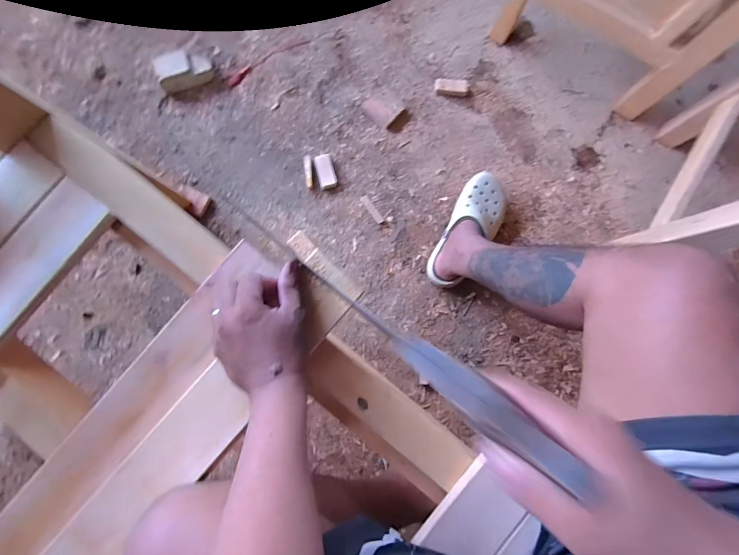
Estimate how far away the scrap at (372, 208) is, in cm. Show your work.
Edges: (362, 196), (382, 223)
Real size ≈ 8.0 cm
Size in pixels = √((382 - 362)² + (223 - 196)²) = 34 px
Focal length ≈ 370 px
Distance = focal length × real size / size in pixels = 370 × 8.0 / 34 = 87.1 cm
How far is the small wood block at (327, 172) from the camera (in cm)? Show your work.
Edges: (320, 154), (330, 189)
Real size ≈ 8.4 cm
Size in pixels = √((330 - 320)² + (189 - 154)²) = 36 px
Distance = focal length × real size / size in pixels = 370 × 8.4 / 36 = 86.3 cm
